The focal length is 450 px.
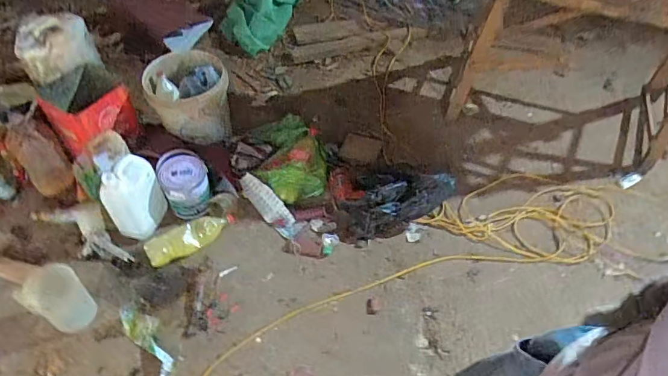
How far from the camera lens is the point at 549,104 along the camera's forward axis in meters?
2.173

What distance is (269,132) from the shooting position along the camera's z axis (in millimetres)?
1974

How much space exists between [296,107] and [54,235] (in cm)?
127.1

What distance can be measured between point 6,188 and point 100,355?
0.833m

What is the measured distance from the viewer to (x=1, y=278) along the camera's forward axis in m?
1.572

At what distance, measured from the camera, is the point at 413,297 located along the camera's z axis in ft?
4.969

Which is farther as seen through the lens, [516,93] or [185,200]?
[516,93]

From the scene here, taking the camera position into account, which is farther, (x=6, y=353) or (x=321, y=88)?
(x=321, y=88)

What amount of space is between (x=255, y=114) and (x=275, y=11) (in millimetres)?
787

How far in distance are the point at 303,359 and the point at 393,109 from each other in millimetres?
1176

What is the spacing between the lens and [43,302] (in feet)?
4.327

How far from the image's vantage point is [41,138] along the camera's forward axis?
162.3cm

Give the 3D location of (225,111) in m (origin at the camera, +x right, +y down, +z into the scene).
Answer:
(-0.467, -0.327, 1.936)

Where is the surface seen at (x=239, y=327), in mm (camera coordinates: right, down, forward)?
(-302, 444, 1436)

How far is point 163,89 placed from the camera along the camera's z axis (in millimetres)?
1843

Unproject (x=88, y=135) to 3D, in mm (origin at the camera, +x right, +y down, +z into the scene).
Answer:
(-907, -193, 1665)

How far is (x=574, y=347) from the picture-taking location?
459 mm

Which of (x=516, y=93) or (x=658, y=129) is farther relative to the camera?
(x=516, y=93)

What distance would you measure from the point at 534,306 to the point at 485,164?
2.070ft

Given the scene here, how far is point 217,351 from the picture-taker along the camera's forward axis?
1.378 m

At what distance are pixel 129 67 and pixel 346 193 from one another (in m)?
1.403

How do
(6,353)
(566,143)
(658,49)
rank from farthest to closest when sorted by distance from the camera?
1. (658,49)
2. (566,143)
3. (6,353)

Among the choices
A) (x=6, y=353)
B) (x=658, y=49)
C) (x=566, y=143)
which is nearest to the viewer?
(x=6, y=353)
